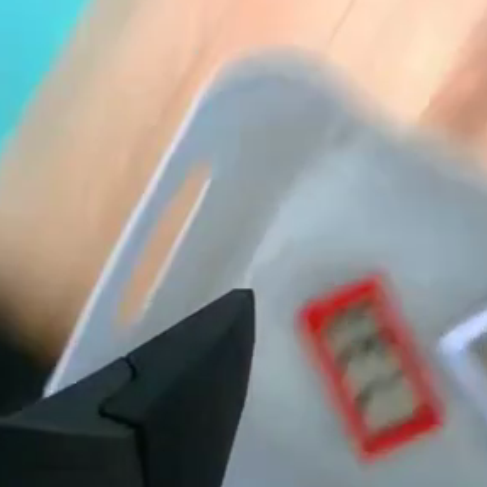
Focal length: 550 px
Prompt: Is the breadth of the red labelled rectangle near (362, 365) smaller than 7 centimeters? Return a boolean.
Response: true

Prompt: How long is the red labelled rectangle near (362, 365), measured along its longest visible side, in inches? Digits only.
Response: 2.6

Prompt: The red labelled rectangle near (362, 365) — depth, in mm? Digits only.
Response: 216

